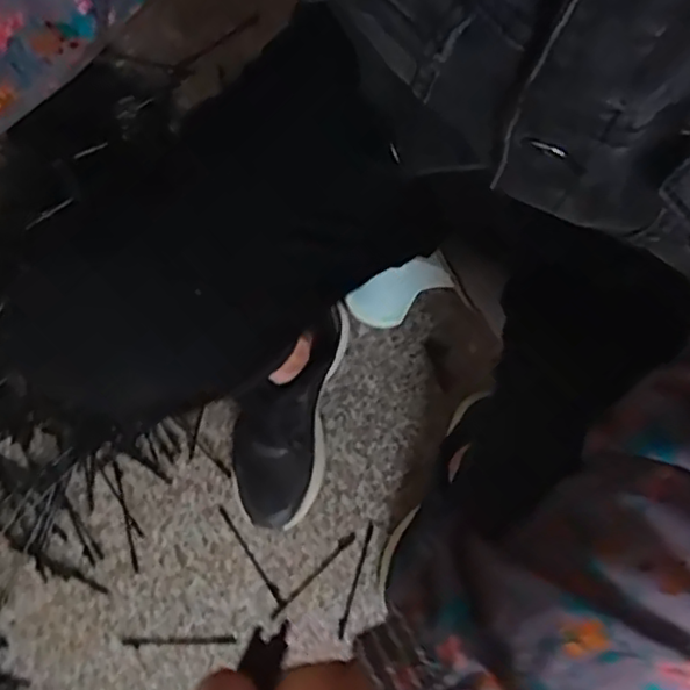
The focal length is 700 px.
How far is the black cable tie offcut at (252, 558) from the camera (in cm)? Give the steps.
Endpoints: (220, 505), (282, 604)
Physical size ~ 12.3 cm
Apparent size = sqrt((282 - 220)**2 + (604 - 505)**2) = 117 px
Distance = focal length * physical size / apparent size = 700 * 12.3 / 117 = 73.6 cm
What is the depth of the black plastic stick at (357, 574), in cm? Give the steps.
Endpoints: (372, 522), (338, 638)
Physical size ~ 12.6 cm
Apparent size = sqrt((372 - 338)**2 + (638 - 522)**2) = 121 px
Distance = focal length * physical size / apparent size = 700 * 12.6 / 121 = 72.9 cm
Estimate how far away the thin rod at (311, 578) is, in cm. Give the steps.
Endpoints: (270, 615), (354, 532)
Physical size ~ 12.3 cm
Apparent size = sqrt((354 - 270)**2 + (615 - 532)**2) = 118 px
Distance = focal length * physical size / apparent size = 700 * 12.3 / 118 = 73.0 cm
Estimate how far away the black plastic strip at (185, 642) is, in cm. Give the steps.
Endpoints: (121, 642), (237, 639)
Physical size ~ 11.9 cm
Apparent size = sqrt((237 - 121)**2 + (642 - 639)**2) = 116 px
Distance = focal length * physical size / apparent size = 700 * 11.9 / 116 = 71.8 cm
